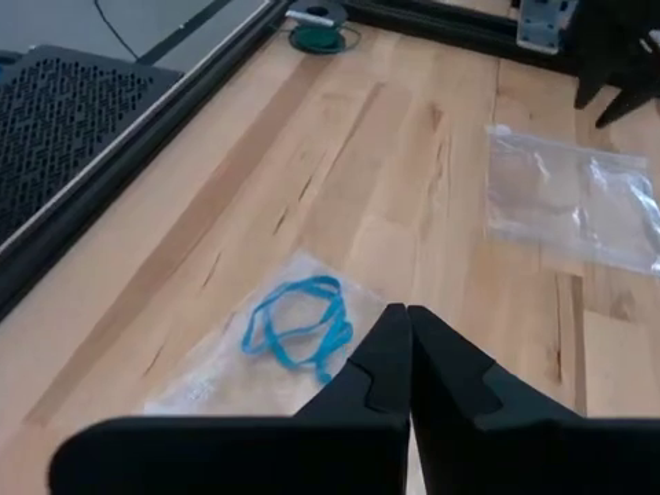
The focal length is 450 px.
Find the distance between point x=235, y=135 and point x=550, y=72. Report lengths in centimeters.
Just about 38.5 cm.
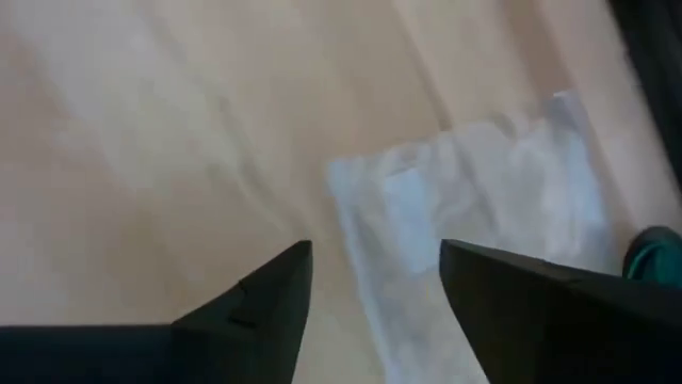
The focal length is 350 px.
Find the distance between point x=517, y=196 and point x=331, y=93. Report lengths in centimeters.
Just about 10.6 cm.
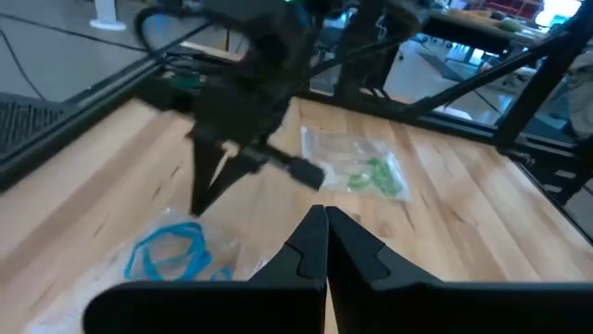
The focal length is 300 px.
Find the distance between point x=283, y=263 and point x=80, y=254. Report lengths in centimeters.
Just about 26.1 cm.
